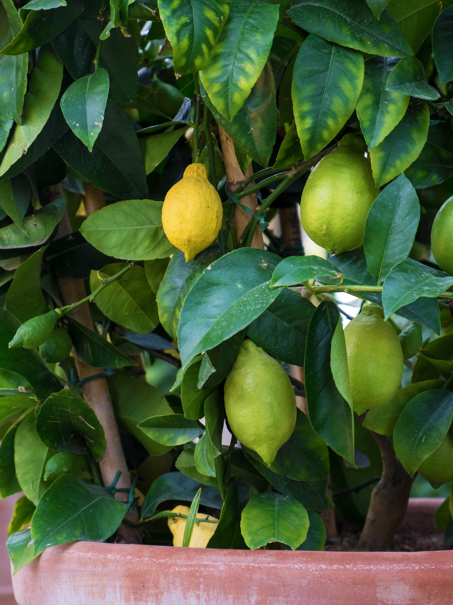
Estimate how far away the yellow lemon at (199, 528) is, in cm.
183.0
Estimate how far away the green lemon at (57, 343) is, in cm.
186.0
